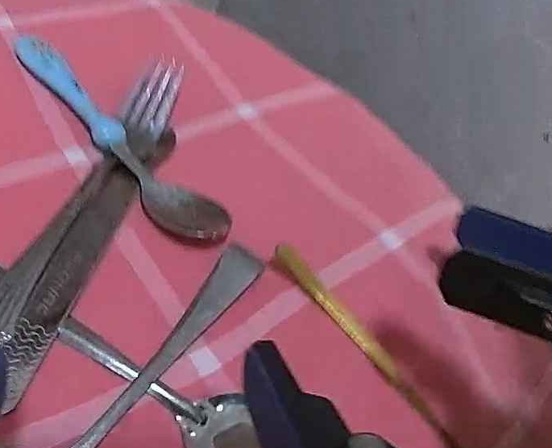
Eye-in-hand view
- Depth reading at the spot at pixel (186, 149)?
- 232 mm
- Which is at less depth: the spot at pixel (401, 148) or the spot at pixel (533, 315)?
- the spot at pixel (533, 315)
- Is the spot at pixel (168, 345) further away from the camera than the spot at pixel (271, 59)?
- no
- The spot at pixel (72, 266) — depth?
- 169 mm
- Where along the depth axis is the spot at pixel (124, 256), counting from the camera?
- 182 mm
